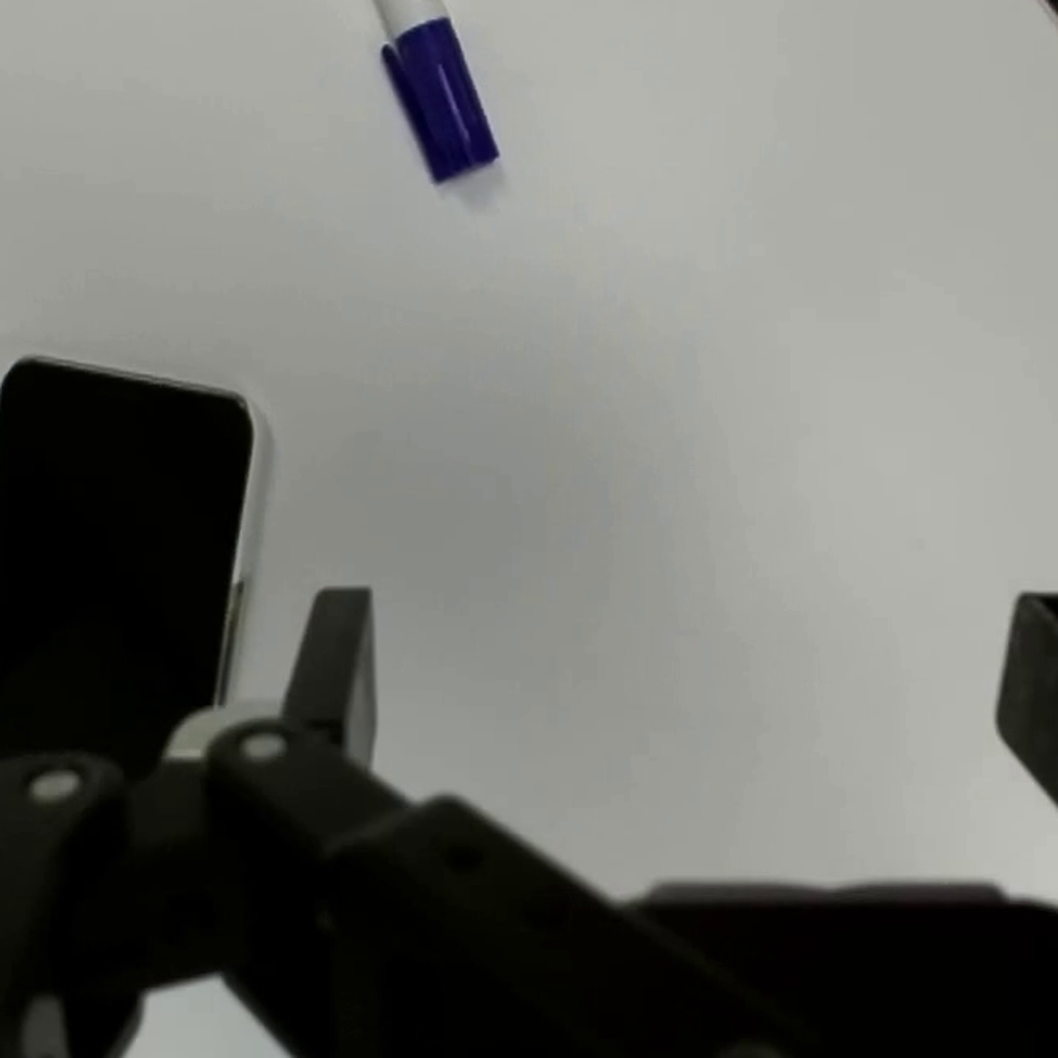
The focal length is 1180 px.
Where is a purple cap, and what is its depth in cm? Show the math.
Location: (424, 60)
Endpoints: (412, 29), (467, 171)
Size in the image = sqrt((467 - 412)**2 + (171 - 29)**2) = 152 px
Real size ~ 3.8 cm
Depth = focal length * real size / size in the image = 1180 * 3.8 / 152 = 29.5 cm
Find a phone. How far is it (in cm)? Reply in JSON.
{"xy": [117, 508], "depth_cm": 33.2}
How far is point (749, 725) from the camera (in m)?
0.352
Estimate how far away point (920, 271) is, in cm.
32.8
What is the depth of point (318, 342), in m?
0.331
